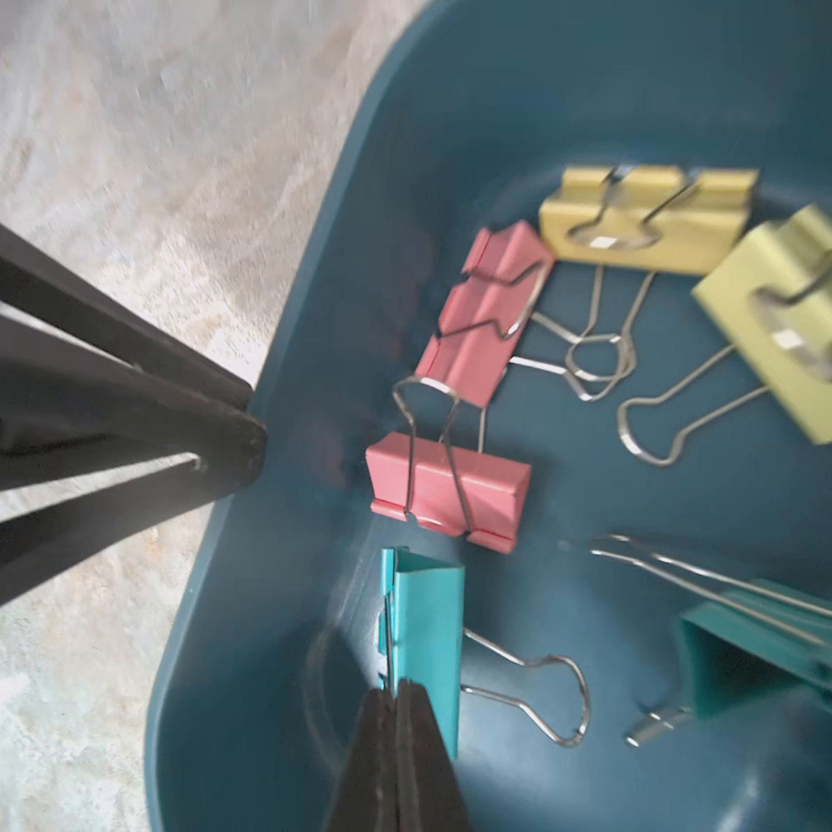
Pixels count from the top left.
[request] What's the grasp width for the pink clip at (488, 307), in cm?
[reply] 2.6 centimeters wide.
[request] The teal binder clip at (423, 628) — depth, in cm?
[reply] About 12.2 centimeters from the camera.
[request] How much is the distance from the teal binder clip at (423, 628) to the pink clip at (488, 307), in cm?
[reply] Straight line: 9.0 centimeters.
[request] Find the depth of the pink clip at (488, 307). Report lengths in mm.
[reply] The pink clip at (488, 307) sits about 145 millimeters away.
